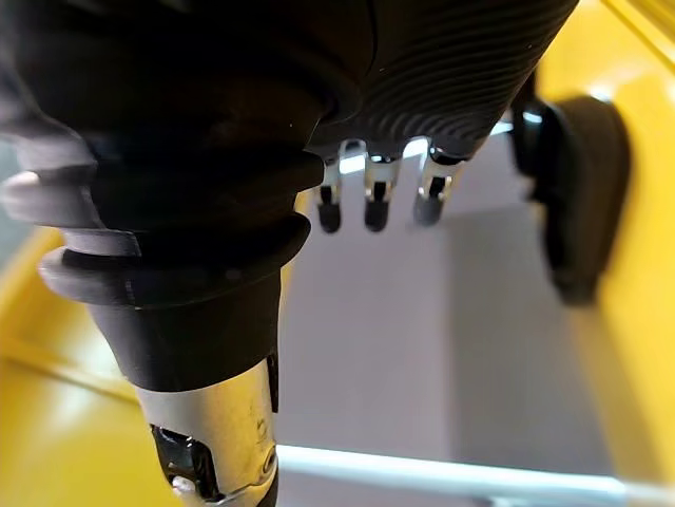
The 3D distance between pixel (239,447) and pixel (229,321) comes to 1.8 inches.
The distance from the camera to pixel (225,326) is 3.0 inches.
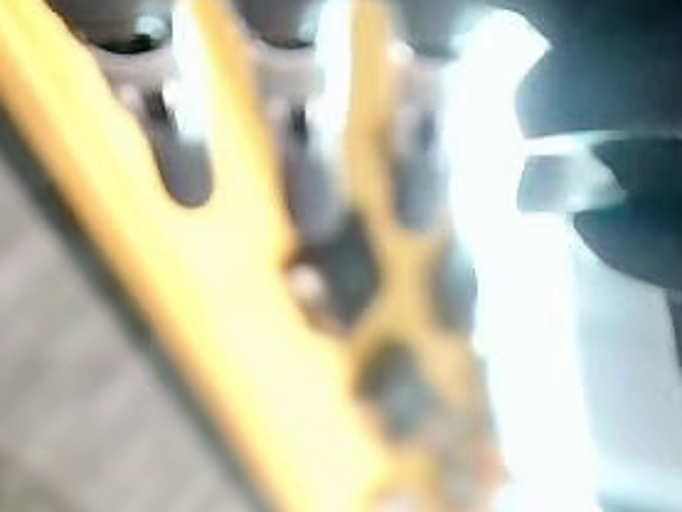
The 3D distance between pixel (656,104) and pixel (614,151) comes to 0.5 inches.
The distance from the camera to pixel (579,43) is 2.7 inches.
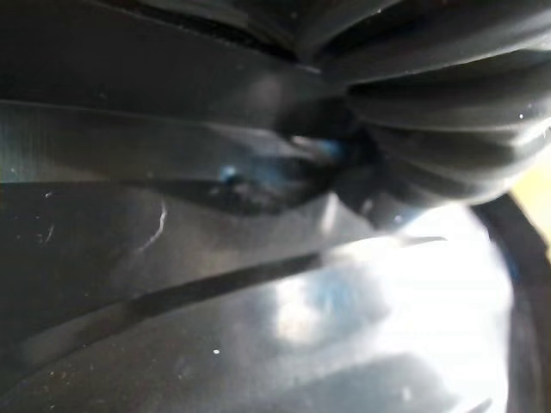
The 3D distance between pixel (69,94) and pixel (128,283) comes to 2.6 inches.
The distance from the camera to pixel (263,84) is 3.9 inches.
